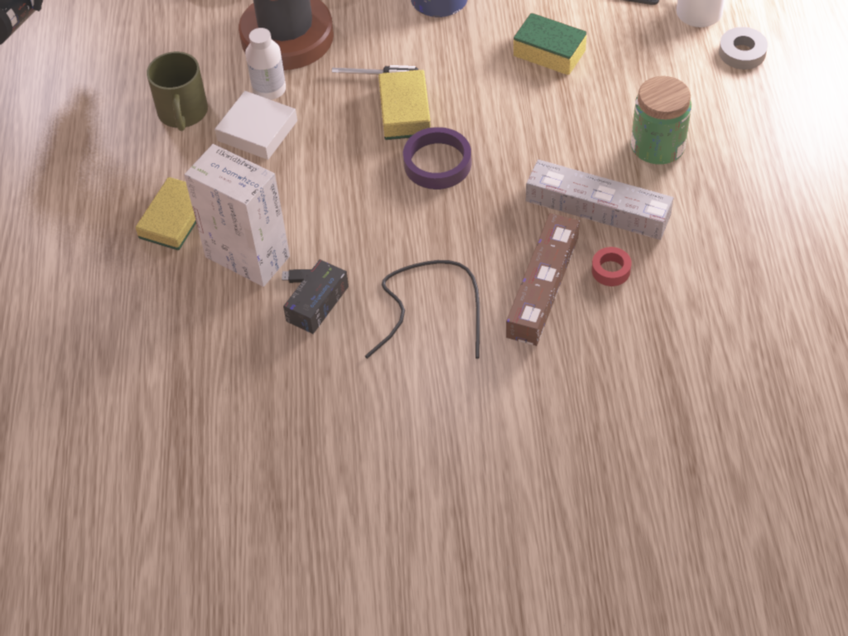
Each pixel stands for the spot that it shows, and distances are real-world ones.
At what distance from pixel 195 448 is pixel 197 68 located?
0.586m

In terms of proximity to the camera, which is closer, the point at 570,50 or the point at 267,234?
the point at 267,234

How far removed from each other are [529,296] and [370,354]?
0.714ft

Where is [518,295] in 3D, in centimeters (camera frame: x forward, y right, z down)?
(190.6, 12.2, -2.9)

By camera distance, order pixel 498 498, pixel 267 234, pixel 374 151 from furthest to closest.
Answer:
pixel 374 151 → pixel 267 234 → pixel 498 498

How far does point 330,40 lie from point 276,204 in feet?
1.387

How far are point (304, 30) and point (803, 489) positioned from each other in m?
0.991

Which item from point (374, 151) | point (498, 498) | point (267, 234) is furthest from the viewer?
point (374, 151)

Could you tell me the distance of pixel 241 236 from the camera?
6.258 feet

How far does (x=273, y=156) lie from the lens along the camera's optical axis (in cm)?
211.3

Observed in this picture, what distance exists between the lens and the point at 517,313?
1.889 meters

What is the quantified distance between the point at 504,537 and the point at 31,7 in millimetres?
1017

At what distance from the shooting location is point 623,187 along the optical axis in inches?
78.86

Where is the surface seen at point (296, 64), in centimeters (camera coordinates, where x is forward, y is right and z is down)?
(220.0, -19.0, -37.7)

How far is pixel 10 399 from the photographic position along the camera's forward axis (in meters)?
1.890

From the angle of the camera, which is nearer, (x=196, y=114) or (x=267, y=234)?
(x=267, y=234)

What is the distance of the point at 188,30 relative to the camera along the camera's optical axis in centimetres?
227.1

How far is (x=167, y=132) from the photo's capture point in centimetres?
214.8

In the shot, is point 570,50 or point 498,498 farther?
point 570,50

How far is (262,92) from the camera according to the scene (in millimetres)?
2165

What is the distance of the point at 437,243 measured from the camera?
6.592 feet

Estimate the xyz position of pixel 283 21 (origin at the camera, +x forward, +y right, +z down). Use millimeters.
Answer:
(2167, -205, -434)

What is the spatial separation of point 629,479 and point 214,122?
0.821 metres
